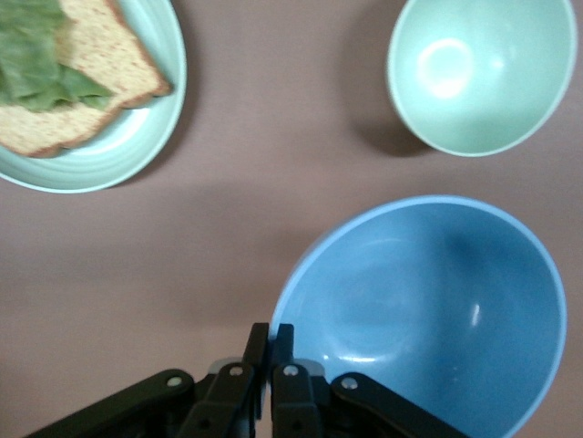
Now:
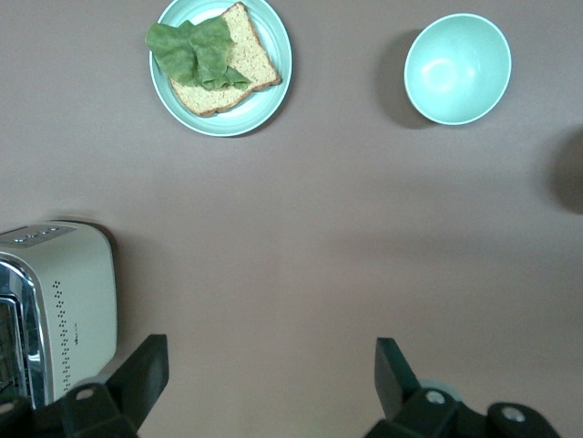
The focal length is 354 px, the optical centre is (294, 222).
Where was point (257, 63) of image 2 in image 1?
[121, 58]
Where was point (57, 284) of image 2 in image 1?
out of view
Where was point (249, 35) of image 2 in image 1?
[97, 5]
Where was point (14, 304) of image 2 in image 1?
out of view
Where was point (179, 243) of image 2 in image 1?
[40, 358]
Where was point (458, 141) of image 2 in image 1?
[474, 173]
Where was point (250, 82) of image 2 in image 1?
[111, 94]
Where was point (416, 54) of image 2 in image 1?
[406, 31]
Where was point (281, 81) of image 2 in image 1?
[171, 89]
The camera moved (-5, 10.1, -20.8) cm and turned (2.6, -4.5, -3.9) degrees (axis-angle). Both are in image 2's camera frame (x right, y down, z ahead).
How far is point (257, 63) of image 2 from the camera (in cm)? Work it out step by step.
In image 1: (121, 58)
Lens distortion: small
Corrected for the turn = (121, 58) rotated by (-2.6, 4.5, 3.9) degrees = (167, 72)
Disparity in x = 167 − 257 = -90 px
Pixels from centre = 167 − 294 = -127 px
Depth = (focal length × move right − pixels from centre × move ahead) ÷ disparity = (354 × (-5) − (-127) × (-20.8)) ÷ (-90) = (-1770 − 2641.6) ÷ (-90) = -4411.6 ÷ (-90) = 49.0 cm
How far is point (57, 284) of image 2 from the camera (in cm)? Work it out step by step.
In image 1: out of view, so can't triangulate
Estimated depth ≈ 43.4 cm
